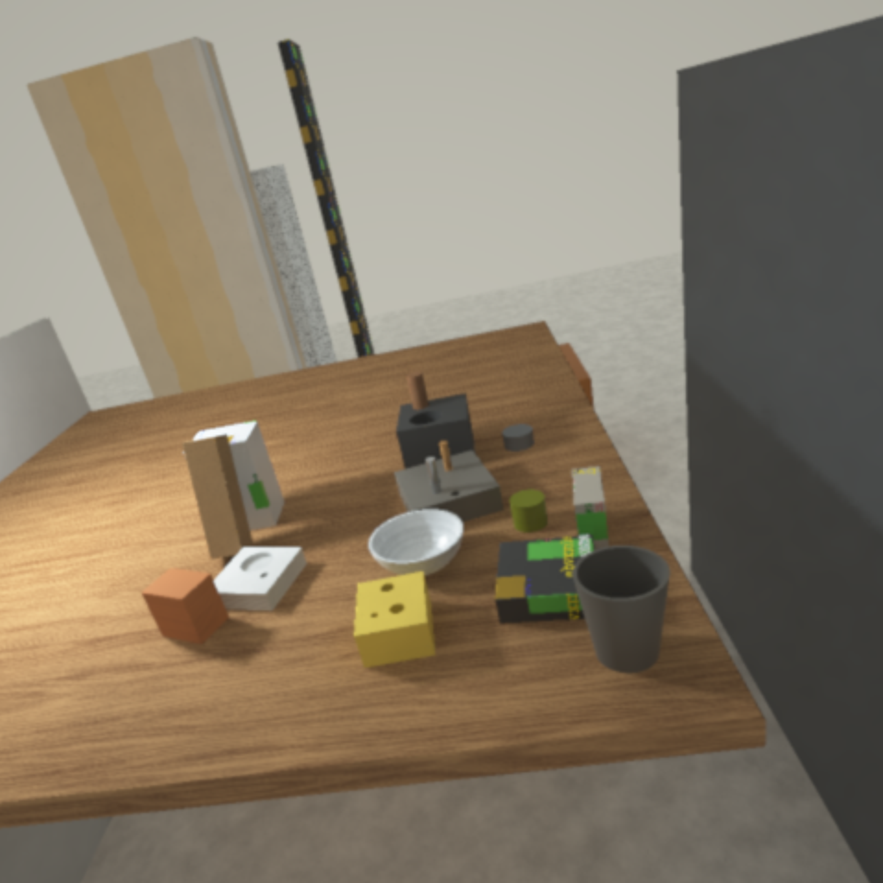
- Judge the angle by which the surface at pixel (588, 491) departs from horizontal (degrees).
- ~0 deg
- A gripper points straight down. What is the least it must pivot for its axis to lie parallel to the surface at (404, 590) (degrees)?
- ~90 deg
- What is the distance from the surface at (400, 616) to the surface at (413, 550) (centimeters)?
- ~15.9 centimetres
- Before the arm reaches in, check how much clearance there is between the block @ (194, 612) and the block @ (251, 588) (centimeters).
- ~0.9 centimetres
